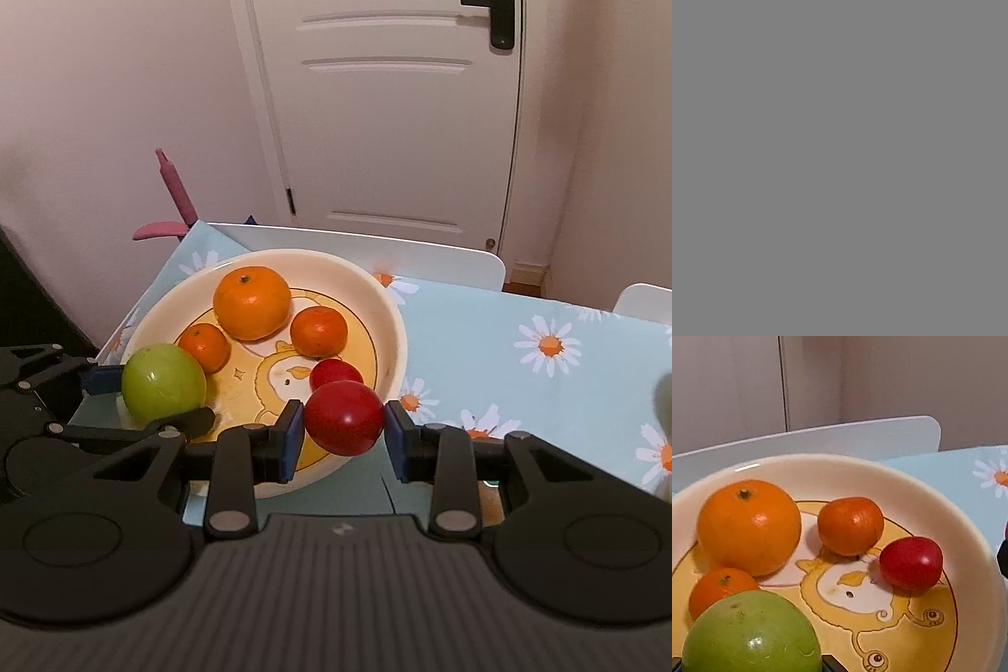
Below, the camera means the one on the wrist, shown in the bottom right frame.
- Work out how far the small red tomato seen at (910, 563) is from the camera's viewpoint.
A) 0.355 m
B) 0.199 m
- B) 0.199 m
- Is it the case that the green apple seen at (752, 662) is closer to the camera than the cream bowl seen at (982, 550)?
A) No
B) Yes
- B) Yes
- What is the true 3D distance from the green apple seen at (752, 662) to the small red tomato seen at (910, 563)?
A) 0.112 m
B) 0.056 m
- A) 0.112 m
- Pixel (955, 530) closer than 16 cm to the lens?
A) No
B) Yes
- A) No
